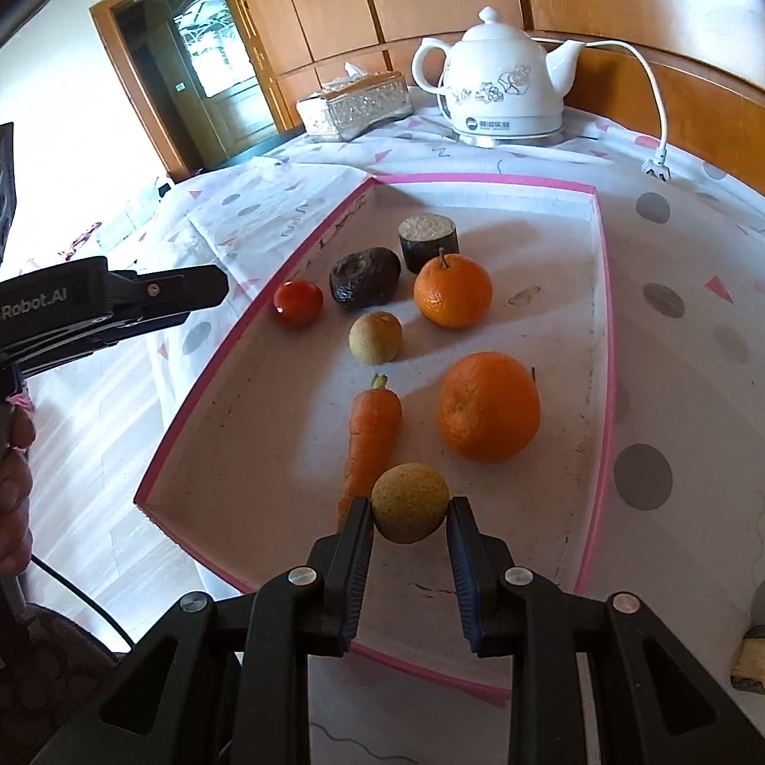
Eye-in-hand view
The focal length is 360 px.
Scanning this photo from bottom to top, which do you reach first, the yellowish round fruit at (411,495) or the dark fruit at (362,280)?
the yellowish round fruit
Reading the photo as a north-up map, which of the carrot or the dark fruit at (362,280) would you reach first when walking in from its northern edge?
the dark fruit
